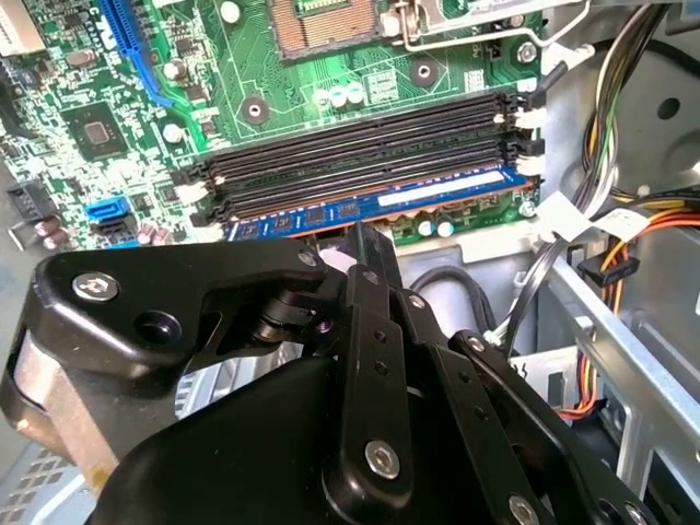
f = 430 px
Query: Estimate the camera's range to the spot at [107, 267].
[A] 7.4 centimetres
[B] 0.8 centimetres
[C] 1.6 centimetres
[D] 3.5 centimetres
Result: A
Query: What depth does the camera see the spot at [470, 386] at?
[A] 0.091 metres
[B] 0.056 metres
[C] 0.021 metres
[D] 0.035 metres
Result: A
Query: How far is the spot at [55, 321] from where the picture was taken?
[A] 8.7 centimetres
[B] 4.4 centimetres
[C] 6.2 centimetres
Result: C
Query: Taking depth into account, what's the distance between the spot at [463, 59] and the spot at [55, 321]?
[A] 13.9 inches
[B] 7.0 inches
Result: B
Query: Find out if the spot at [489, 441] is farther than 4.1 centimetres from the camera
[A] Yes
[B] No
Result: A
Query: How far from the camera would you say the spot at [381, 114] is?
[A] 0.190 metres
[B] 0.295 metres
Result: A
